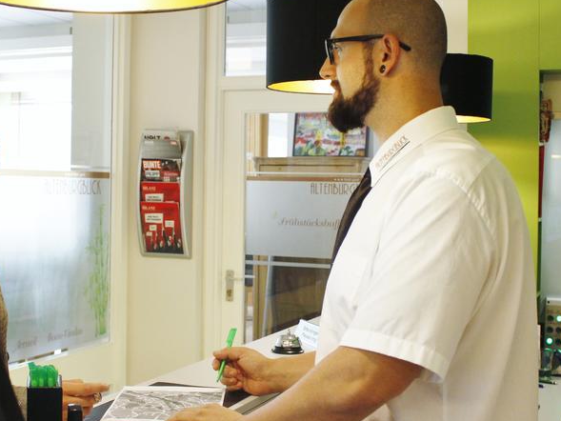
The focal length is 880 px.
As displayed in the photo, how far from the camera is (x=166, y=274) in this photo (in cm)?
542

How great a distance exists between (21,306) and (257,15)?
7.39 feet

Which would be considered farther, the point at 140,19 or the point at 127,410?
the point at 140,19

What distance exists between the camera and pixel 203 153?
17.7 feet

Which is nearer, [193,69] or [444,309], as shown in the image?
[444,309]

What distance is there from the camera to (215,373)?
8.49 ft

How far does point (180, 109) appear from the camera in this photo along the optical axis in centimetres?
535

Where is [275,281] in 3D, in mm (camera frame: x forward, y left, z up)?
(5308, 30, -429)

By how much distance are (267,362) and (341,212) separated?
2919 mm

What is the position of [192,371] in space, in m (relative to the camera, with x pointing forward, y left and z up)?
(2.61, 0.26, -0.48)

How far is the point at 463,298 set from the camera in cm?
155

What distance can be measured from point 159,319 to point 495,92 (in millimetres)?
2483

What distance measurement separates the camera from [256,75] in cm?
527

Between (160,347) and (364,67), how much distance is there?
3817 mm

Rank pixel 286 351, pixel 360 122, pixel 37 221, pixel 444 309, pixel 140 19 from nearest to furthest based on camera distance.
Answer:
pixel 444 309 < pixel 360 122 < pixel 286 351 < pixel 37 221 < pixel 140 19

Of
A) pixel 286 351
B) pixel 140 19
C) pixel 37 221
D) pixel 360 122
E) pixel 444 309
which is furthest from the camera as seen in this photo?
pixel 140 19

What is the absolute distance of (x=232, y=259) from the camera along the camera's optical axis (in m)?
5.39

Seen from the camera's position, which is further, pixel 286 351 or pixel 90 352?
pixel 90 352

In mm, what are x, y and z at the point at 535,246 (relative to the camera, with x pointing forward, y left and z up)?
(4135, -1184, -165)

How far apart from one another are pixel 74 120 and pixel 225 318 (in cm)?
152

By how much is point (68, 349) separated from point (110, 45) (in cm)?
185

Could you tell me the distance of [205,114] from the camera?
5.38m

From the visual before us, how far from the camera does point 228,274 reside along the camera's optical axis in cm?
540
